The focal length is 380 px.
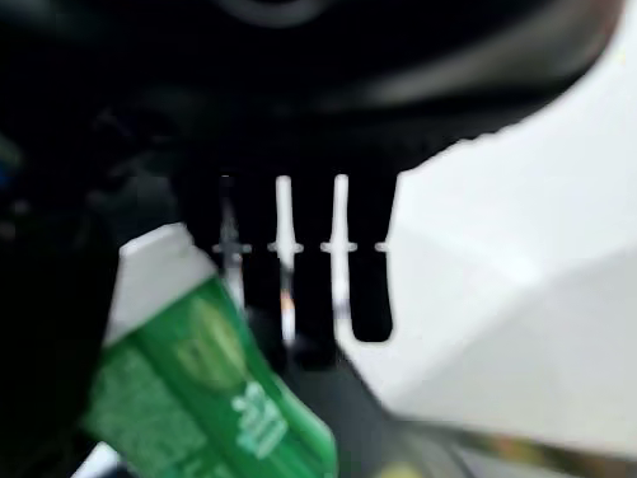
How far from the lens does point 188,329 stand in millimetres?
65

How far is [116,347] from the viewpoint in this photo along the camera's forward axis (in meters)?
0.061

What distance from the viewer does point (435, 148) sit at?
0.073m

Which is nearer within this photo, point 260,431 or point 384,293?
point 260,431

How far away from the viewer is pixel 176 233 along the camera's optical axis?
0.238 feet

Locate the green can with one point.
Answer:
[211,422]

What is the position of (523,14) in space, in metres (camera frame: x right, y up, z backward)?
(0.025, 0.028, -0.050)

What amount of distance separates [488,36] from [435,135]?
0.061 ft

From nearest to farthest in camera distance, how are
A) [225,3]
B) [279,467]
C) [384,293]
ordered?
[225,3] → [279,467] → [384,293]

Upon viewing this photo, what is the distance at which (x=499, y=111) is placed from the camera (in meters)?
0.063

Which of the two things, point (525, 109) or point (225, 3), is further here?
point (525, 109)

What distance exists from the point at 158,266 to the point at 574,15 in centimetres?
7.2

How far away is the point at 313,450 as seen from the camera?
71 mm

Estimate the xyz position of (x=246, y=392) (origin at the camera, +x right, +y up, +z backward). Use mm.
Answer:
(-13, -28, -68)

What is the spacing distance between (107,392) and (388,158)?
0.064m

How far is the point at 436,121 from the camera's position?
6.3cm

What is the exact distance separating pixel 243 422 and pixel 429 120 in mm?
60

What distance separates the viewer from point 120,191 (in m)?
0.073
